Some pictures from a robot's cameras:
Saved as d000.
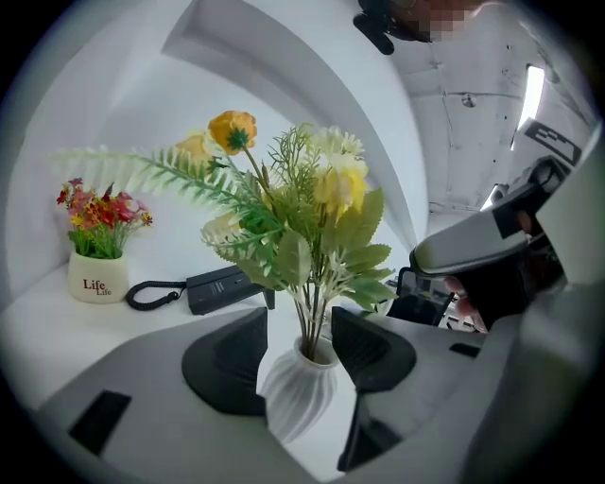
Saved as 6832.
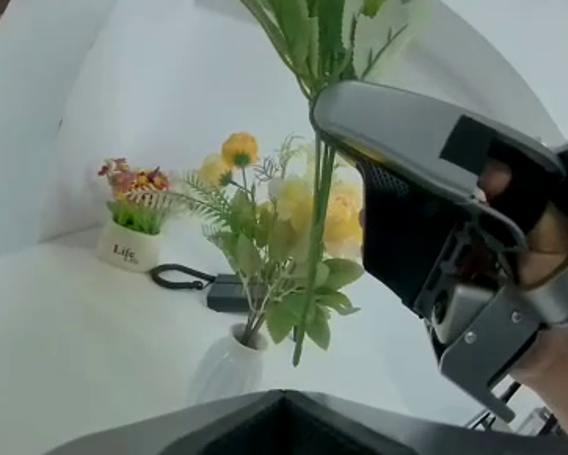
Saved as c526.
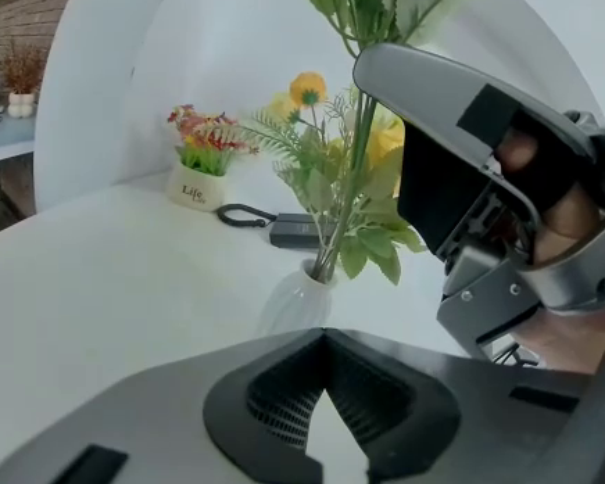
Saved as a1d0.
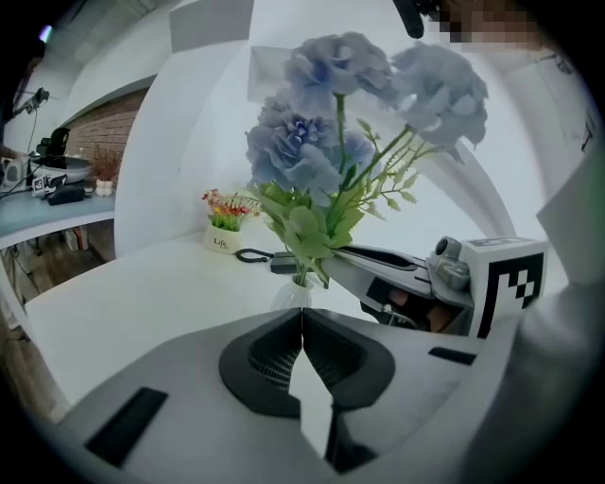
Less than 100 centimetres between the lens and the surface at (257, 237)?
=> yep
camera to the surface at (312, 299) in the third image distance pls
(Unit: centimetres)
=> I'd estimate 17.2 centimetres.
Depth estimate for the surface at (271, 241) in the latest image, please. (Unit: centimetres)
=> Roughly 54.1 centimetres from the viewpoint.
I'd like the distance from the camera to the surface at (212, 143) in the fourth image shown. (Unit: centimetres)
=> Estimated at 37.6 centimetres.
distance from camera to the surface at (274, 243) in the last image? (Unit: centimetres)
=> About 54.3 centimetres.
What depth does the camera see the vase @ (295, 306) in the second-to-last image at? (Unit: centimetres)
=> 17.5 centimetres, roughly.
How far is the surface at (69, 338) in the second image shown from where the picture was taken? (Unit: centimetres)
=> 20.3 centimetres or so.
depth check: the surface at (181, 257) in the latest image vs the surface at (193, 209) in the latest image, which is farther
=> I think the surface at (193, 209) in the latest image.
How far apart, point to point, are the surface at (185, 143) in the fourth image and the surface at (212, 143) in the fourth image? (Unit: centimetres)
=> Just about 10.6 centimetres.
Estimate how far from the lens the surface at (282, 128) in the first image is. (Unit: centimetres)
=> Estimated at 38.6 centimetres.
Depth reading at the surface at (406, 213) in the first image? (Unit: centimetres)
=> The camera is 116.7 centimetres from the surface at (406, 213) in the first image.
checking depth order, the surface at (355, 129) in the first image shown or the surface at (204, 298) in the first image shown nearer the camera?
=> The surface at (204, 298) in the first image shown is closer to the camera.
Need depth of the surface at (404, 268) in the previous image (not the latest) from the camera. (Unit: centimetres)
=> About 56.4 centimetres.
